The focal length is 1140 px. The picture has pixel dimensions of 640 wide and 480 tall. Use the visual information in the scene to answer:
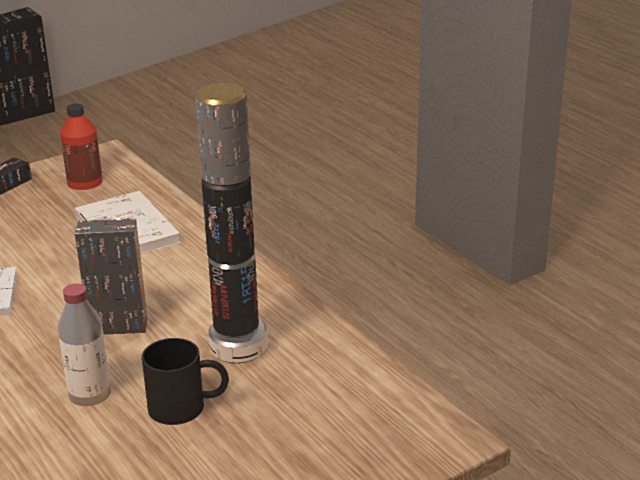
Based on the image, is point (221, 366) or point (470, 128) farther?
point (470, 128)

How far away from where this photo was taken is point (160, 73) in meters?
4.746

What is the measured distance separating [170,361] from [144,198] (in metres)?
0.544

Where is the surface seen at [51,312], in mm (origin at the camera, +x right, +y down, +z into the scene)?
(-412, 111, 1751)

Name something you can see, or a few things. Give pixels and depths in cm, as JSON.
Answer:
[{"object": "mug", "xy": [177, 386], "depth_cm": 148.3}, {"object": "can", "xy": [228, 222], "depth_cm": 152.2}]

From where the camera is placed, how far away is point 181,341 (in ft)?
5.025

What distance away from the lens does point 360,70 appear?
15.544 ft

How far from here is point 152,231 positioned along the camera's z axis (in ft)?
6.310

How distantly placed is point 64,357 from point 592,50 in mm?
3819

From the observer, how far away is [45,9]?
4.368 m

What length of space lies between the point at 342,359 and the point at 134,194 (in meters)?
0.601

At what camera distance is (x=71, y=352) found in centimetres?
150.7

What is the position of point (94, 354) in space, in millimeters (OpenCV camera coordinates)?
(-300, 152, 1516)

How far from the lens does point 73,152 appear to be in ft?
6.766

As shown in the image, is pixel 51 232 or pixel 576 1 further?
pixel 576 1

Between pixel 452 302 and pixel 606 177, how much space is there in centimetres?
96.3

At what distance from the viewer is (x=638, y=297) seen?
10.580ft

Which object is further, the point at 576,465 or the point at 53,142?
the point at 53,142
